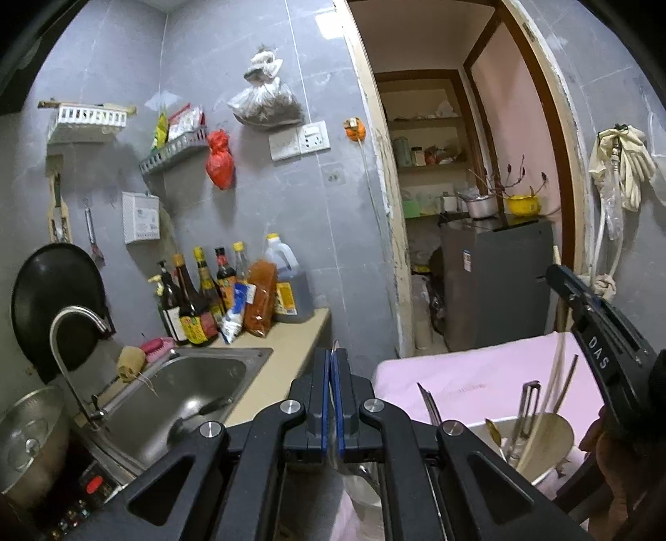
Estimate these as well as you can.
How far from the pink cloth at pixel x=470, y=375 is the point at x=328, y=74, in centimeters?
82.5 cm.
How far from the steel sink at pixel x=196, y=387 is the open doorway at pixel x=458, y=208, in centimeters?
192.0 cm.
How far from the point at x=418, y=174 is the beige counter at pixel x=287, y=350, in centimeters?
177.8 cm.
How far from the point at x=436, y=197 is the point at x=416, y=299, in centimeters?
84.7 cm.
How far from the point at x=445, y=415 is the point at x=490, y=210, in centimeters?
128.2 cm.
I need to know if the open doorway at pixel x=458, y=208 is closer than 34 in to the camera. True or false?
False.
